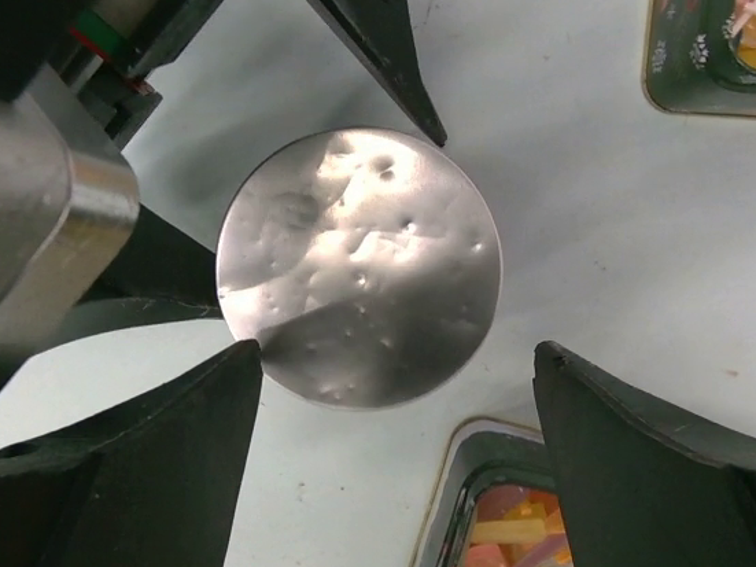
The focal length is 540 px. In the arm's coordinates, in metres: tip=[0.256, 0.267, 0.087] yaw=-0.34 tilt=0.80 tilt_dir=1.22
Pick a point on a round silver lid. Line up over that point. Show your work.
Round silver lid: at (358, 250)
Going straight down, the gripper lands at: (395, 349)
Error right in the picture ≈ -0.010 m
Error up in the picture ≈ 0.028 m
Picture right, in the arm's axes = (cos(yaw), sin(yaw)) = (cos(-0.34), sin(-0.34)) = (0.943, -0.333)
Picture up, in the arm's axes = (-sin(yaw), cos(yaw)) = (0.333, 0.943)
Move = error right × picture right + error up × picture up = -0.010 × (0.943, -0.333) + 0.028 × (0.333, 0.943) = (0.000, 0.030) m
Goal = tip + move = (0.256, 0.267) + (0.000, 0.030) = (0.256, 0.297) m
Length of the move = √(0.000² + 0.030²) = 0.030 m
Lined up already (within 0.02 m)? 0.030 ≥ 0.02, so no
